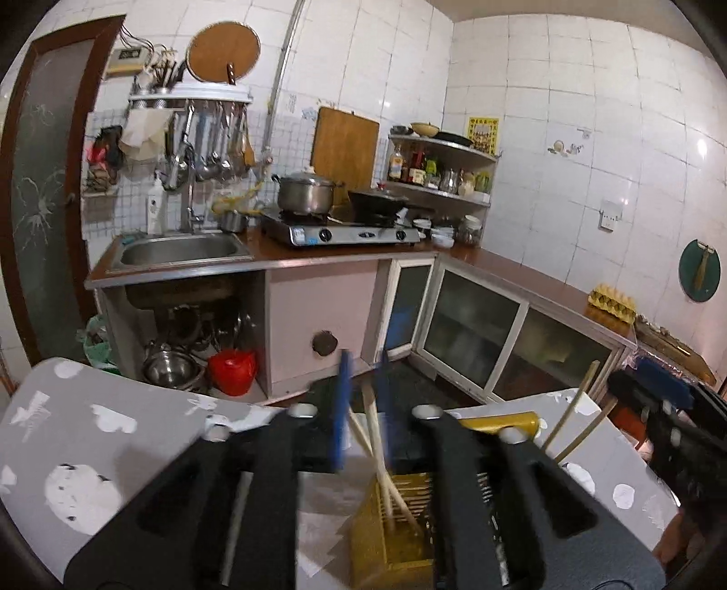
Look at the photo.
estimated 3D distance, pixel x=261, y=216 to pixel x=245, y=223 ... 0.09 m
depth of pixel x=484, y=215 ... 1.77 m
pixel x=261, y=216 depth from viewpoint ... 1.22 m
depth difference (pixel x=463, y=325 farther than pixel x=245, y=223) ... 0.25 m
